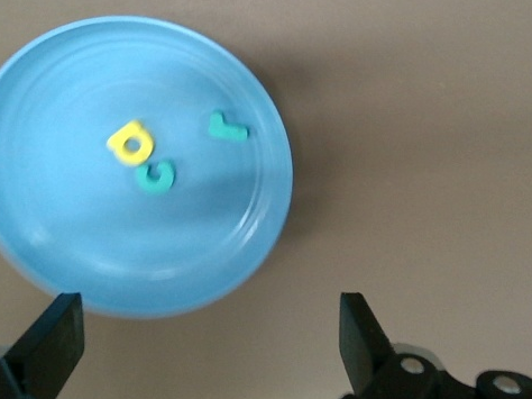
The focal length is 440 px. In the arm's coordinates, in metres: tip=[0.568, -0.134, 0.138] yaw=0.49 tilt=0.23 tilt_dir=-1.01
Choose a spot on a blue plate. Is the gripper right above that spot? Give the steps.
Blue plate: at (47, 200)
Going straight down, the gripper lands at: (220, 170)
Error right in the picture ≈ -0.115 m
Error up in the picture ≈ -0.016 m
Picture right, in the arm's axes = (cos(yaw), sin(yaw)) = (cos(0.49), sin(0.49)) = (0.882, 0.471)
Picture up, in the arm's axes = (-sin(yaw), cos(yaw)) = (-0.471, 0.882)
Move = error right × picture right + error up × picture up = -0.115 × (0.882, 0.471) + (-0.016) × (-0.471, 0.882) = (-0.094, -0.068) m
Goal = tip + move = (0.568, -0.134) + (-0.094, -0.068) = (0.474, -0.202) m
Distance to move = √((-0.094)² + (-0.068)²) = 0.116 m
Lined up (within 0.02 m)? 0.116 ≥ 0.02, so no
